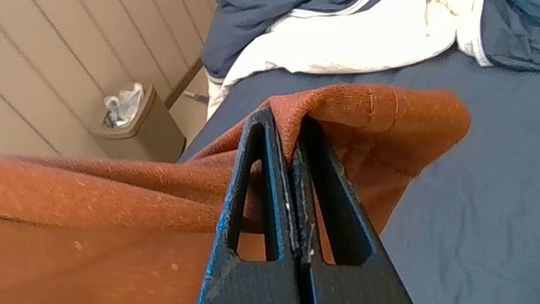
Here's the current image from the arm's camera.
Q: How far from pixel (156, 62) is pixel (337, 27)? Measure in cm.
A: 86.6
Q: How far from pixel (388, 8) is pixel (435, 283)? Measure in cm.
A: 47.4
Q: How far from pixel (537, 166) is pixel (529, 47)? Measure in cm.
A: 20.4
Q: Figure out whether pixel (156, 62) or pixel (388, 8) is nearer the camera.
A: pixel (388, 8)
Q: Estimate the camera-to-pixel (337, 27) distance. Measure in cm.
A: 83.5
